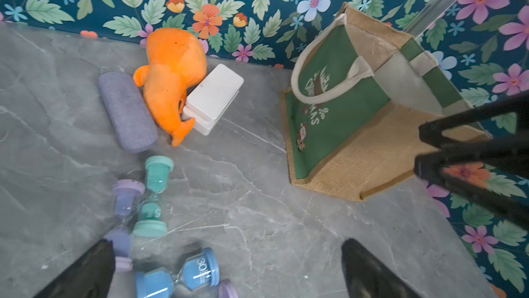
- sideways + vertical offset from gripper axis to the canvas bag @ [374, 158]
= 9.0 in right, 5.2 in down
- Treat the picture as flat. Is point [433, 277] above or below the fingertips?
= Below
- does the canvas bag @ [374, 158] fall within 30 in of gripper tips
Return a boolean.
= True
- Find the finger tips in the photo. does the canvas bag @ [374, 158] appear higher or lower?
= Higher
